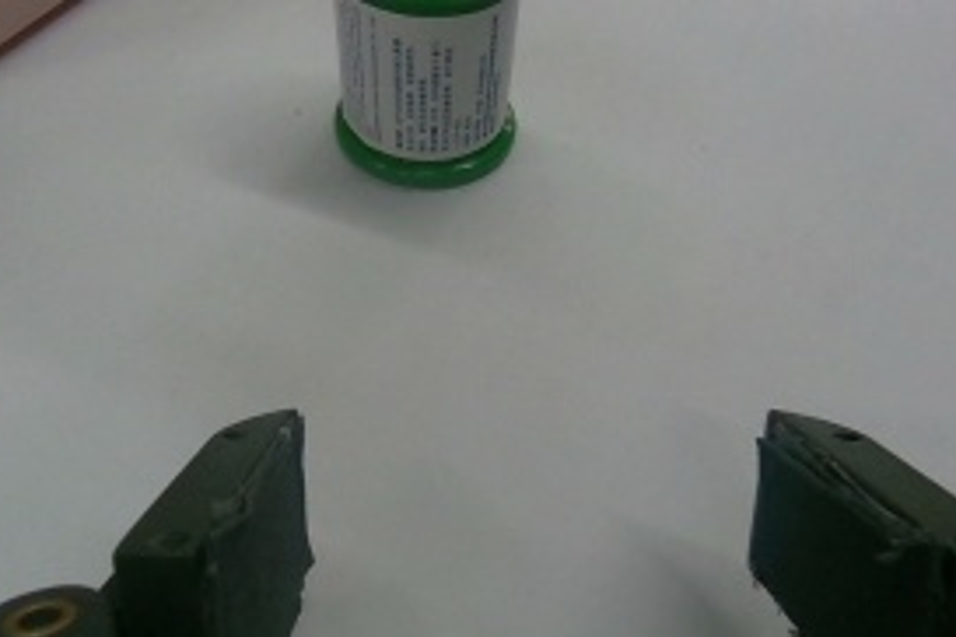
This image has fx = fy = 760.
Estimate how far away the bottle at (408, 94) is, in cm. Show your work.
True size ≈ 3.3 cm
Opposite edges: (341, 94), (506, 94)
Size in pixels = 506 - 341 = 165 px
Depth = focal length × true size / size in pixels = 760 × 3.3 / 165 = 15.2 cm
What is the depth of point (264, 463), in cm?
8.1
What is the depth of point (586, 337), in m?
0.144
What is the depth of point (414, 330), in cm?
14.3
